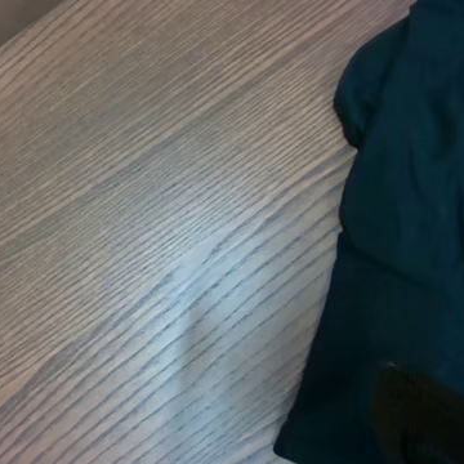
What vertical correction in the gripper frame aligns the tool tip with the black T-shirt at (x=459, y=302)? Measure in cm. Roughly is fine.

8 down

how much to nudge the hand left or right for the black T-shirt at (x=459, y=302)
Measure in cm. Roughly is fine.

18 right

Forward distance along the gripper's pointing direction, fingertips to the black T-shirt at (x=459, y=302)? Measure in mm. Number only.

148

